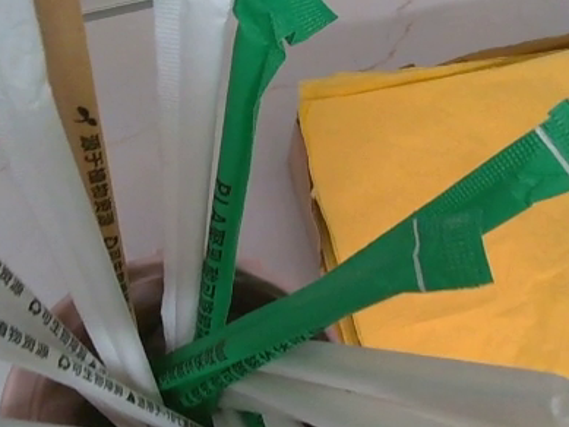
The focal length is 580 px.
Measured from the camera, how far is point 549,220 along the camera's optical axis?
24.3cm

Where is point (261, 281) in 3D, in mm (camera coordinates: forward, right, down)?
(170, -7, 20)

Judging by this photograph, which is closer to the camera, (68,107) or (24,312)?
(68,107)

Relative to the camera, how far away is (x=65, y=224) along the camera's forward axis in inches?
5.08

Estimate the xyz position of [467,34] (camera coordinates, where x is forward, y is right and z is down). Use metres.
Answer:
(0.328, 0.105, -0.103)

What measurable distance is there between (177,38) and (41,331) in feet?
0.26

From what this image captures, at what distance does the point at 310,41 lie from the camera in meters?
0.32

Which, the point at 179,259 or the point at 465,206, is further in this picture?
the point at 179,259

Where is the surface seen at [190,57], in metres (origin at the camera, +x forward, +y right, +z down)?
(0.115, -0.018, -0.030)

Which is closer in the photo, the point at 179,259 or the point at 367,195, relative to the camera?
the point at 179,259

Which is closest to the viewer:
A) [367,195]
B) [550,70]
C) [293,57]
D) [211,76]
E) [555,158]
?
[555,158]

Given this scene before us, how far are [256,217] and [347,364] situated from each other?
0.16m

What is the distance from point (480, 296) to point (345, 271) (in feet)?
0.45

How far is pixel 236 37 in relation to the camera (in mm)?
115

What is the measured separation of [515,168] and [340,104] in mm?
148

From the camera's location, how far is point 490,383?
0.11m

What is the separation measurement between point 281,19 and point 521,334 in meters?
0.17

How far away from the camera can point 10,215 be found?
289mm

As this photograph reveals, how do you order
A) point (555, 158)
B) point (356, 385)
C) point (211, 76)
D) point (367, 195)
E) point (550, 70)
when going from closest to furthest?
point (555, 158)
point (211, 76)
point (356, 385)
point (367, 195)
point (550, 70)

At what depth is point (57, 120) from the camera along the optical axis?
4.62 inches

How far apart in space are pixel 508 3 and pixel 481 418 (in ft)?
0.96

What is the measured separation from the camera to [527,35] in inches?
12.96

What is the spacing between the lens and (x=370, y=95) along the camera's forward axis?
9.71 inches
